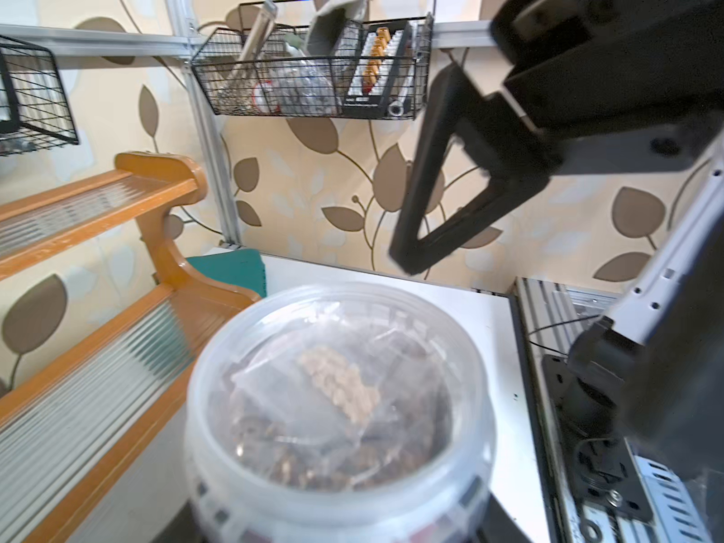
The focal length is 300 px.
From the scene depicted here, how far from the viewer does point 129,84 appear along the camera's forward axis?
1.720ft

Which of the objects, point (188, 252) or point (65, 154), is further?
point (188, 252)

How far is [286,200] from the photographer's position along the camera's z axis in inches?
29.64

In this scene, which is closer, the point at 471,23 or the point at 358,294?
the point at 358,294

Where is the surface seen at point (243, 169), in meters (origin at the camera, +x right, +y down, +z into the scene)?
(-0.299, -0.240, 0.745)

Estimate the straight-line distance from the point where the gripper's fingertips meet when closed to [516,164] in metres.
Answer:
0.12

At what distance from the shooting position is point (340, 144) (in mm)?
649

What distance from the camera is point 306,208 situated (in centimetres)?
75.1

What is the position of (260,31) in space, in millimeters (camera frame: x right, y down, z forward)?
(-157, -345, 457)

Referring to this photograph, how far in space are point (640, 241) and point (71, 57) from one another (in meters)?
0.99

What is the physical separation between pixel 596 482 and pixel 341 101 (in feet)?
1.81

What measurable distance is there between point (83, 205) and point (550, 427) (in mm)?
543

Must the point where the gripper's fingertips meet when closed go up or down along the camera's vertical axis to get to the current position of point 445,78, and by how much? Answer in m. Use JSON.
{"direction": "up", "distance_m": 0.123}

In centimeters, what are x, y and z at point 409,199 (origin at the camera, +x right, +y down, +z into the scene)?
(2.1, -3.0, 13.9)

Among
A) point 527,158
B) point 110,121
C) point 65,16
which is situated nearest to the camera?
point 527,158

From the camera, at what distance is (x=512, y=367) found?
481 millimetres

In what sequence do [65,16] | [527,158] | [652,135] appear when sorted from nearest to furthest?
[652,135], [527,158], [65,16]

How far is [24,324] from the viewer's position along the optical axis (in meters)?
0.43

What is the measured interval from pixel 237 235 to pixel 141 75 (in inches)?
15.43

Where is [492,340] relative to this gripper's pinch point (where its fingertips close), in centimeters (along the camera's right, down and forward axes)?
(22.4, 5.8, 43.0)

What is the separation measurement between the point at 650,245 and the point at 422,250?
0.67 m

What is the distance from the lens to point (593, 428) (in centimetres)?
37.3

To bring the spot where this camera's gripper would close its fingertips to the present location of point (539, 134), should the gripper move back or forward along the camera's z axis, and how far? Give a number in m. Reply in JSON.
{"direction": "forward", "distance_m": 0.034}

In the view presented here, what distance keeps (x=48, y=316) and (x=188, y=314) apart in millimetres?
299

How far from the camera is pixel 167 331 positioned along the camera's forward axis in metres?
0.34

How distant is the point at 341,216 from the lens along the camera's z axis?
0.73m
